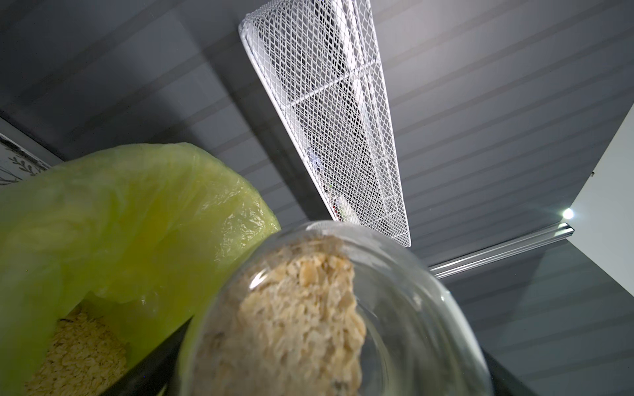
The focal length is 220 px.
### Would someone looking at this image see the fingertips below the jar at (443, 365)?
no

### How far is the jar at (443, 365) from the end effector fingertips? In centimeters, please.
4.7

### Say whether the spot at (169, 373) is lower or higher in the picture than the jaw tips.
lower

